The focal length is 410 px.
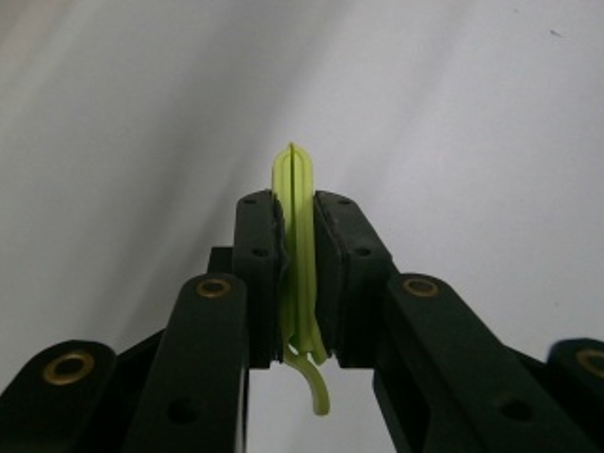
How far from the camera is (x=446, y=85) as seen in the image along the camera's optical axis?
17.5 cm

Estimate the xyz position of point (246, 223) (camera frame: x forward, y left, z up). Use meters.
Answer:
(0.091, 0.013, 0.001)

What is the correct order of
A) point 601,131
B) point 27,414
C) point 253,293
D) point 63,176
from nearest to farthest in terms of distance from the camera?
point 27,414, point 253,293, point 63,176, point 601,131

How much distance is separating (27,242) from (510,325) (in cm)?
18.9

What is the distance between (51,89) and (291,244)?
134 mm

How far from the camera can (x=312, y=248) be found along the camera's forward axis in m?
0.095

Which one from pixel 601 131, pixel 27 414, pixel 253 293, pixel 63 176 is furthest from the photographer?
pixel 601 131

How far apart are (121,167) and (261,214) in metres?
0.092

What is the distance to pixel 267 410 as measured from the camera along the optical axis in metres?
0.149

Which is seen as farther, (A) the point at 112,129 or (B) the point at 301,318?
(A) the point at 112,129

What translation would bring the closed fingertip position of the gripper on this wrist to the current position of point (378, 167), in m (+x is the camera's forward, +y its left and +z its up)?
(0.055, -0.030, 0.026)

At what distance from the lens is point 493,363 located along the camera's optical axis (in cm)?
5.9

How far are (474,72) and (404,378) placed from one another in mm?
149

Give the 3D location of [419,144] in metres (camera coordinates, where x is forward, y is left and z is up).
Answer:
(0.170, -0.047, 0.033)

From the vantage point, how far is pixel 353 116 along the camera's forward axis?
17.0 centimetres

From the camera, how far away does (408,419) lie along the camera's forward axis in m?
0.070

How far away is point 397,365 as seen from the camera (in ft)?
0.246

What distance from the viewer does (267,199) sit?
100 mm

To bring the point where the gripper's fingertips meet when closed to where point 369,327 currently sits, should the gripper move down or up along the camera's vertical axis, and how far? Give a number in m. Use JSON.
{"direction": "down", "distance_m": 0.018}

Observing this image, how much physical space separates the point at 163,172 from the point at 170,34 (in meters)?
0.060

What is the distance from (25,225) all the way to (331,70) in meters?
0.138

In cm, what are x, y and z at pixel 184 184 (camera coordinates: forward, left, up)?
(15.9, 4.7, 1.7)

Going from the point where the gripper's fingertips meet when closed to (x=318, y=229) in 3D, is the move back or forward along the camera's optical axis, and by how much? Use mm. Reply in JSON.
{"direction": "back", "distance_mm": 18}

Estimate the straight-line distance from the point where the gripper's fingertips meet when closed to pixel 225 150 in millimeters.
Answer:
68

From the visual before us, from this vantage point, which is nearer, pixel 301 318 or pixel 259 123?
pixel 301 318

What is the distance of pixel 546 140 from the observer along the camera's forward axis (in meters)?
0.175
